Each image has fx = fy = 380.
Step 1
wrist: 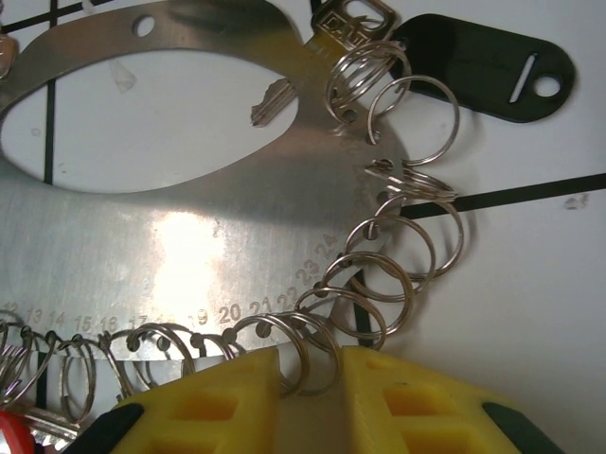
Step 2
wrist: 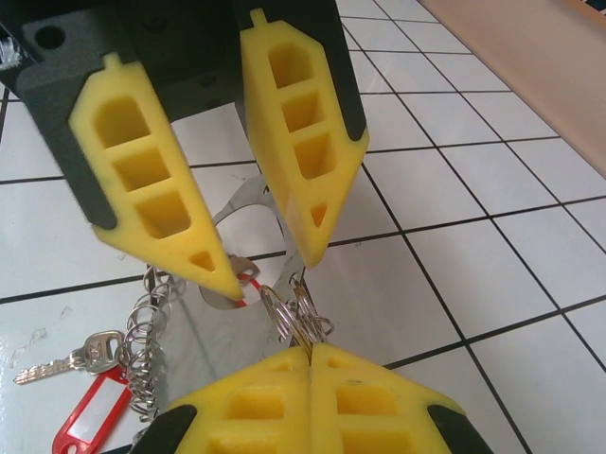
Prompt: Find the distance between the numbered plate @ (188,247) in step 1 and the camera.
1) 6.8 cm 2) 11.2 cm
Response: 2

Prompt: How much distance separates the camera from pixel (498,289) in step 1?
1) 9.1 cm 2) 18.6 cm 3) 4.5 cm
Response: 1

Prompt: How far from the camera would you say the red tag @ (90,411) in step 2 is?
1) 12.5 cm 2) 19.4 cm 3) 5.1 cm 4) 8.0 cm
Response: 2

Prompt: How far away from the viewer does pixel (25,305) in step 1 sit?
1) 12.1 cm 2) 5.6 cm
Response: 1

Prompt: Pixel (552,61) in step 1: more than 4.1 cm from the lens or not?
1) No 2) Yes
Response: 2

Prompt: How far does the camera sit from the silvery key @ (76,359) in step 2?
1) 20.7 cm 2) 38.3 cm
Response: 1

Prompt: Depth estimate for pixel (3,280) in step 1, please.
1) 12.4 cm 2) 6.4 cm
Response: 1

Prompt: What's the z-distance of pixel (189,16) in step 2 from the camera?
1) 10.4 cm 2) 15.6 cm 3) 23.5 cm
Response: 1

